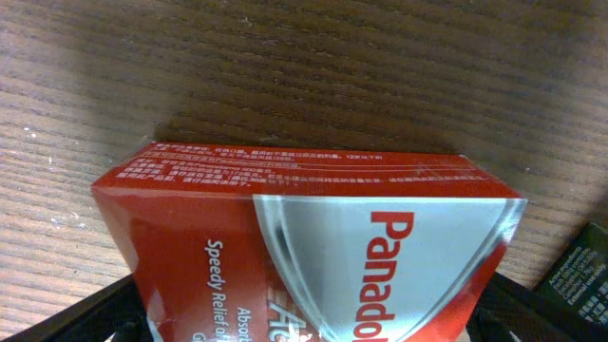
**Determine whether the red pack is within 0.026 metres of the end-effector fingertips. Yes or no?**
no

